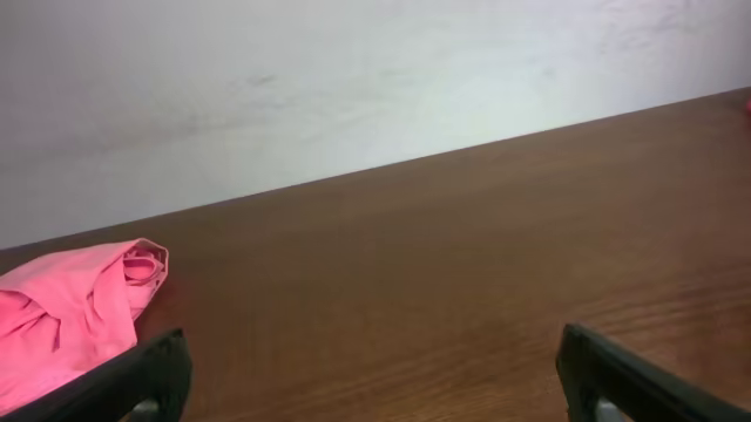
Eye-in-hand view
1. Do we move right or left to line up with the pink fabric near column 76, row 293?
Pretty sure it's left.
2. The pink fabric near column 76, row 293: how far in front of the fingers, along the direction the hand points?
Something like 207 millimetres.
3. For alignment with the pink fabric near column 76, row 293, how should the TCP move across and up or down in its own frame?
It's 276 millimetres left and 149 millimetres down in the gripper's frame.
